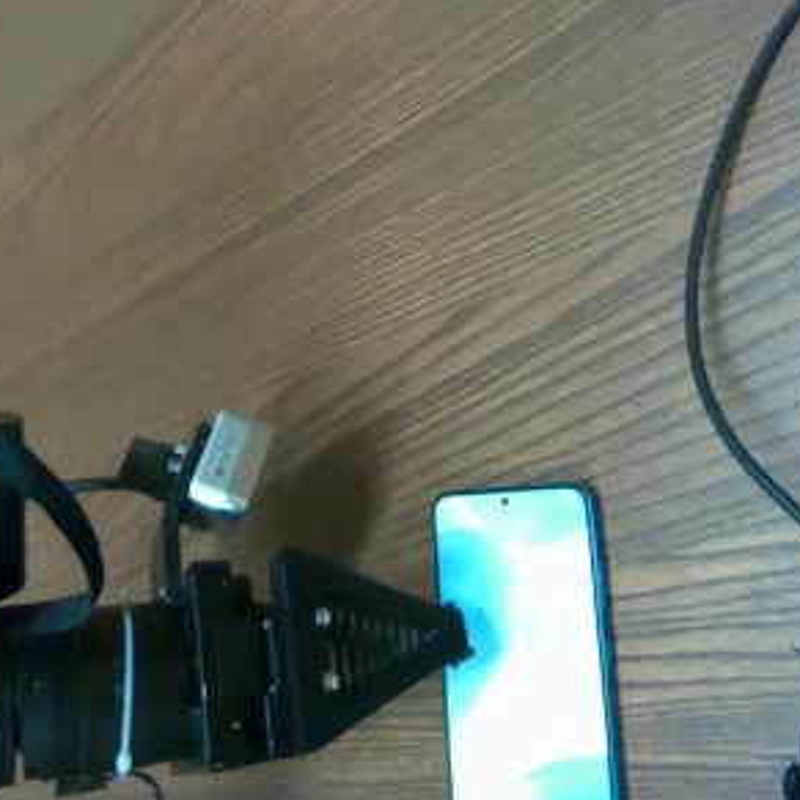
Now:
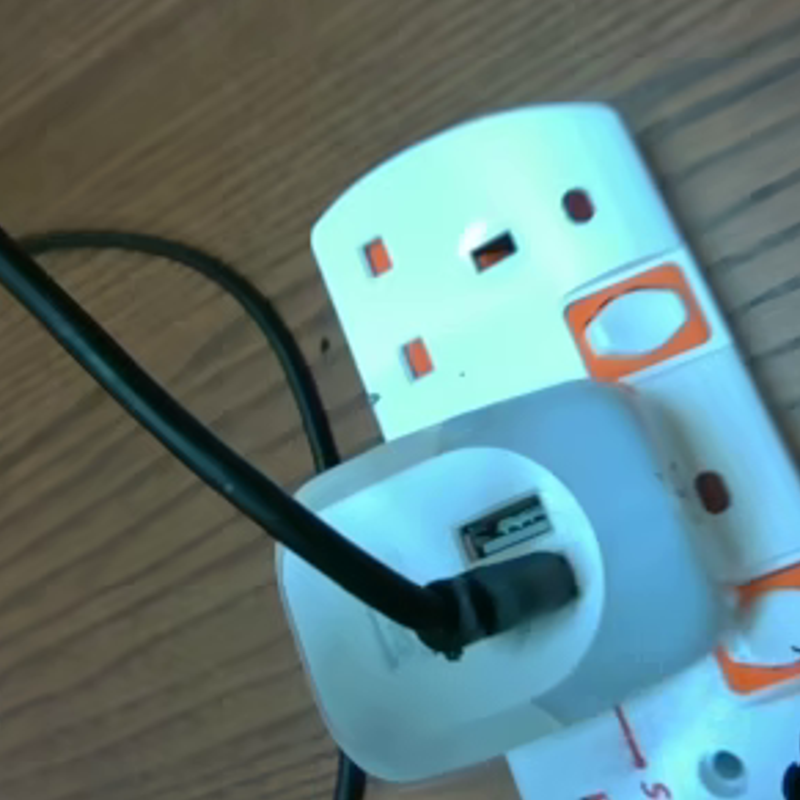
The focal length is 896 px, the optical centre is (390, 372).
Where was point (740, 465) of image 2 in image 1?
out of view
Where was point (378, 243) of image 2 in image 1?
out of view
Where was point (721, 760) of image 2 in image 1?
out of view
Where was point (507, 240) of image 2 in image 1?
out of view
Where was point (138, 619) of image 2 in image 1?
out of view
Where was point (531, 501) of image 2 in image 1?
out of view
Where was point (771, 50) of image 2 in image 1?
out of view
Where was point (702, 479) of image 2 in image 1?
out of view
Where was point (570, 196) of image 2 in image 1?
out of view
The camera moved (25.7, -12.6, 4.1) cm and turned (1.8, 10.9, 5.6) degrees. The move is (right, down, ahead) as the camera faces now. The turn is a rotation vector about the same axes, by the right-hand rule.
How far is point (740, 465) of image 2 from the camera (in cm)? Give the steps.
Same point in image 1: out of view, so can't triangulate
Depth: about 14.7 cm
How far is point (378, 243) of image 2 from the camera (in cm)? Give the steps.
Same point in image 1: out of view, so can't triangulate
Depth: about 17.7 cm
